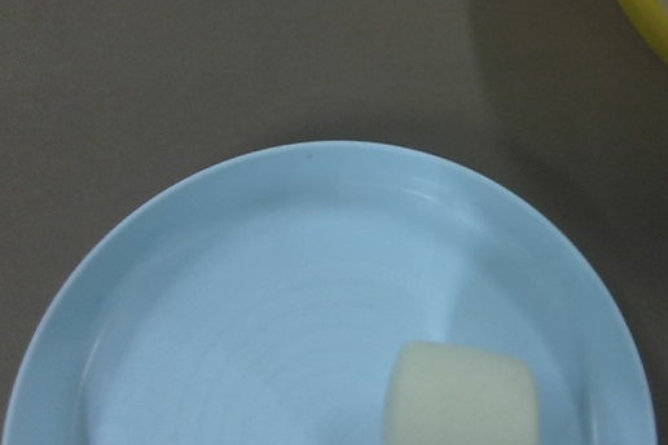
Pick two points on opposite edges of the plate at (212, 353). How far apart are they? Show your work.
Physical size ≈ 16.5 cm
Edges: (43, 318), (622, 318)
Apparent size = 622 - 43 = 579 px
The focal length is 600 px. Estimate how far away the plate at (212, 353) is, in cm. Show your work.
Depth = focal length · physical size / apparent size = 600 · 16.5 / 579 = 17.1 cm
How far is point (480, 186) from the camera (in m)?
0.180
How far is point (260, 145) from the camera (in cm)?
19.9
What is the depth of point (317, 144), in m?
0.178
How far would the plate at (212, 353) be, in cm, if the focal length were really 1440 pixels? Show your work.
Depth = focal length · physical size / apparent size = 1440 · 16.5 / 579 = 41.0 cm
